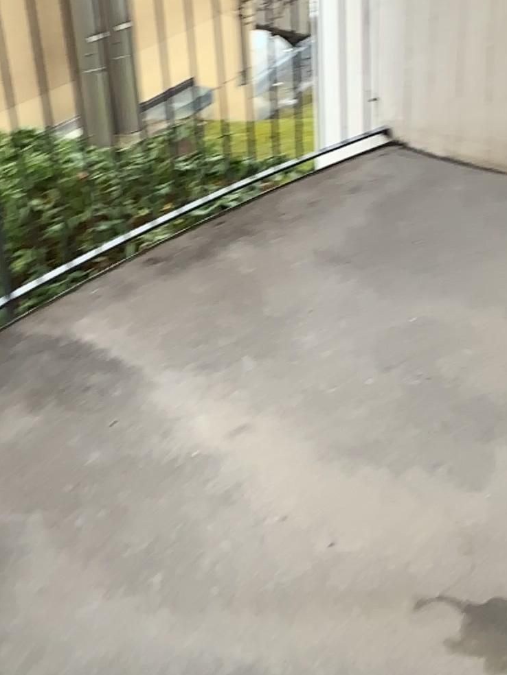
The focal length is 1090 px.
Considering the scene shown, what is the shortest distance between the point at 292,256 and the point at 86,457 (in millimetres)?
1168

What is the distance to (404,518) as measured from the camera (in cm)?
223

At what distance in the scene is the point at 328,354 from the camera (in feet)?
9.32

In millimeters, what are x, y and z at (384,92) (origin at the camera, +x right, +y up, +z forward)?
(515, 966, 4222)

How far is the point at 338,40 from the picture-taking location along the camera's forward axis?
430 cm

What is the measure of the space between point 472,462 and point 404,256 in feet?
3.63

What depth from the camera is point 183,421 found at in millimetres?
2588

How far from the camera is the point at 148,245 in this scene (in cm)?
350

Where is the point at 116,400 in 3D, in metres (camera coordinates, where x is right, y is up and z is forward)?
(-0.33, -0.15, 2.69)

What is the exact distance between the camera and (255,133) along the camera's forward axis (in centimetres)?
390

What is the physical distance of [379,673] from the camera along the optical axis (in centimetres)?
187

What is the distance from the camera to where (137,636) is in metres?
1.97

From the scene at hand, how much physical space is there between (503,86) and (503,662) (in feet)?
8.16

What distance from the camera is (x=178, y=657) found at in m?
1.93

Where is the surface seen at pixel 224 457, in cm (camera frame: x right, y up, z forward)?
(-6, -26, 245)
